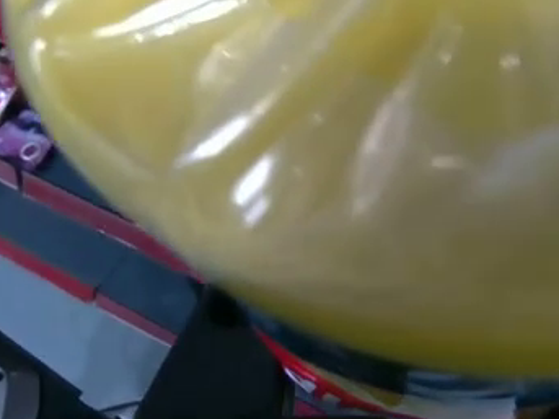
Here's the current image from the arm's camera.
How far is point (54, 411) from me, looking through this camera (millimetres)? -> 406 mm
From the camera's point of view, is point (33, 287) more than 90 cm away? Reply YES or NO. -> YES
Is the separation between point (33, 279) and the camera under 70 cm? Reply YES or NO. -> NO
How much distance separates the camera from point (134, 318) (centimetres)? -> 122.7 cm
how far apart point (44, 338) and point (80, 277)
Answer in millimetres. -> 151 mm
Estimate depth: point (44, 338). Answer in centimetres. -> 127.0 cm
